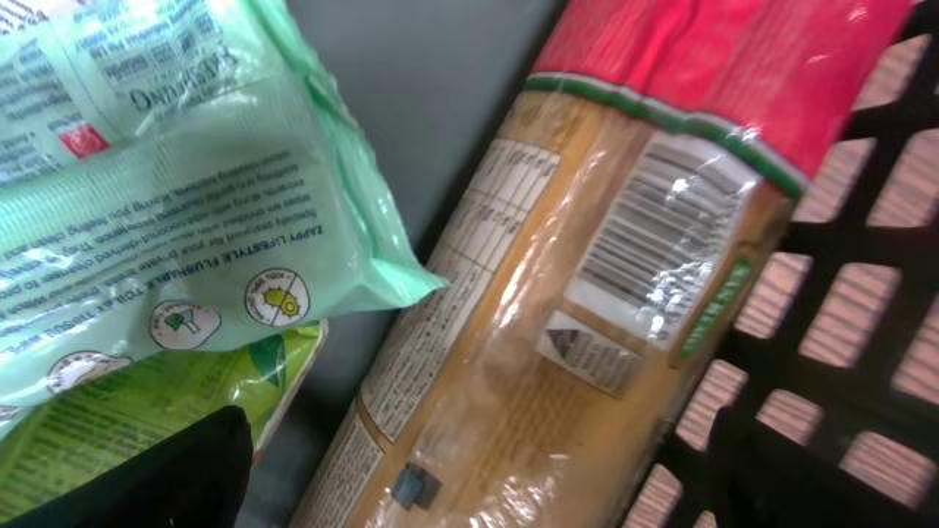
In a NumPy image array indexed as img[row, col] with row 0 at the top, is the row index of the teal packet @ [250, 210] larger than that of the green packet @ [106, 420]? no
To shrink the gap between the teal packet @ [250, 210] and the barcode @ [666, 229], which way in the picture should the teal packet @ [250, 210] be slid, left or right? right
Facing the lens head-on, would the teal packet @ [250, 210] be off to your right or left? right
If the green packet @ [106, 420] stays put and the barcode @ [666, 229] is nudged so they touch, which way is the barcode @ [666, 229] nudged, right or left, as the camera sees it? left
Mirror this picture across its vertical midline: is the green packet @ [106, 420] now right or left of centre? right
